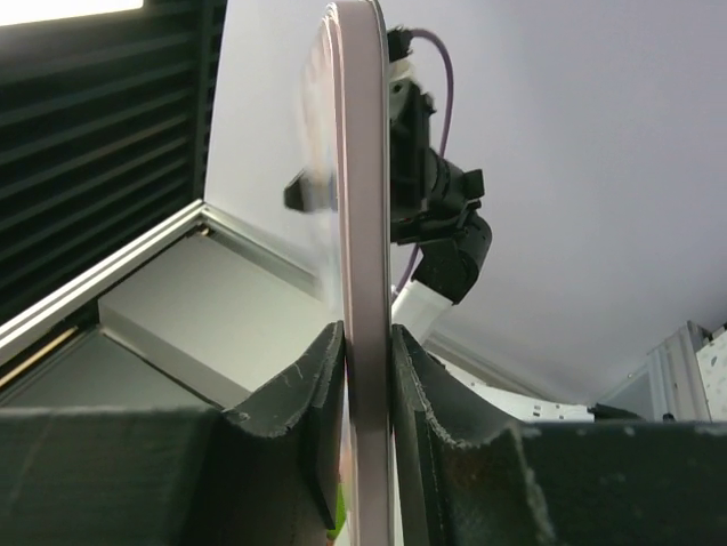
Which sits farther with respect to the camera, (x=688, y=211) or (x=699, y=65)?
(x=688, y=211)

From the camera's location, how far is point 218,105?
0.831 m

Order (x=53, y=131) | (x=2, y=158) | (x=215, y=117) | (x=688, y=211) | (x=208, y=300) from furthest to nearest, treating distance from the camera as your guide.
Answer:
(x=208, y=300)
(x=53, y=131)
(x=2, y=158)
(x=215, y=117)
(x=688, y=211)

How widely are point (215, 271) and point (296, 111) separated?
2.423 m

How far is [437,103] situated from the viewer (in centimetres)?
68.2

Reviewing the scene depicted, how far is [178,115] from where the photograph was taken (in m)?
2.720

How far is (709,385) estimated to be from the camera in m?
0.610

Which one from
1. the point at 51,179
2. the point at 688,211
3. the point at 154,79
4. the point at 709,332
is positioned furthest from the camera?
the point at 154,79

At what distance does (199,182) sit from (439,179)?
10.275 ft

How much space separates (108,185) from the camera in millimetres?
2506

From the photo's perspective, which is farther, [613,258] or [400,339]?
[613,258]

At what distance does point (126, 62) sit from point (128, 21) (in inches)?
7.31

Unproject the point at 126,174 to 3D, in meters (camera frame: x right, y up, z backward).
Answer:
(-1.359, 0.565, -2.586)

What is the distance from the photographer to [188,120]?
2.836 m

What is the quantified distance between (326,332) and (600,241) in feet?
2.255

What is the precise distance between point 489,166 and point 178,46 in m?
2.303

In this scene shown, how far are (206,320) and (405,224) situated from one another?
257.1cm

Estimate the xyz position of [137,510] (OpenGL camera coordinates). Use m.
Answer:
(-0.015, -0.016, -0.030)

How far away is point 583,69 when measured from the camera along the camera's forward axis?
0.579 meters

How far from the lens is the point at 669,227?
646mm

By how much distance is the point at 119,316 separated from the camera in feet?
8.925

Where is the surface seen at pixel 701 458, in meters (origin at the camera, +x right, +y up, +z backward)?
(0.025, -0.013, -0.032)
